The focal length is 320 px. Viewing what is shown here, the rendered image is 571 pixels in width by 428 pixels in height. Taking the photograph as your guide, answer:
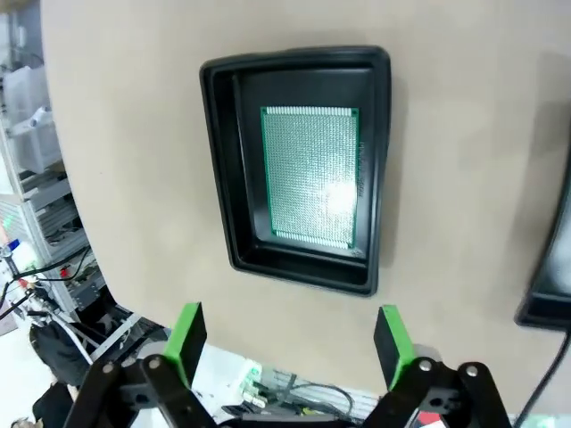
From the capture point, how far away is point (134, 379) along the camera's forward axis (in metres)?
0.088

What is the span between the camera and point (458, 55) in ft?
0.547

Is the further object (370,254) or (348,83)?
(370,254)

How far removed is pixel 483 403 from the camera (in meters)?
0.070

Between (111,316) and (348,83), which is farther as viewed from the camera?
(111,316)

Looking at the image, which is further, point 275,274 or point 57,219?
point 57,219

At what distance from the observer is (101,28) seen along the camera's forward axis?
0.894 ft

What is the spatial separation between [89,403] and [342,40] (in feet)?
0.791

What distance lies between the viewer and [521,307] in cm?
19.5

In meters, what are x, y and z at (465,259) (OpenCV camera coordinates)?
(0.147, 0.030, 0.231)

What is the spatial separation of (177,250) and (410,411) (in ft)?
1.152

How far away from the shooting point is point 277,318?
359 millimetres

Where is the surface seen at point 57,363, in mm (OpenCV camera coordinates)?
(-1163, 717, 1216)

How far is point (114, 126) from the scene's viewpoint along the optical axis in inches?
13.03

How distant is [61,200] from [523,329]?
226.5cm

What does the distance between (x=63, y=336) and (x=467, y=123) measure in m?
1.780

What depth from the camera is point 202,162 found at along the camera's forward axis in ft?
0.983

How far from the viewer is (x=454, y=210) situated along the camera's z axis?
219mm

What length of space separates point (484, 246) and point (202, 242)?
11.23 inches

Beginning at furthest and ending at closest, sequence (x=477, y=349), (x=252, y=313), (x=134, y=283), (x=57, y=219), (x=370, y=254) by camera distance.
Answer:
(x=57, y=219) > (x=134, y=283) > (x=252, y=313) > (x=477, y=349) > (x=370, y=254)

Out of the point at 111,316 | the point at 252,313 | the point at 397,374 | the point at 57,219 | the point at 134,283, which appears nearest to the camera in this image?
the point at 397,374

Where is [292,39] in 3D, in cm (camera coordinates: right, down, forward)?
(0.5, -13.5, 20.9)

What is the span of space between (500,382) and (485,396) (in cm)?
29.6
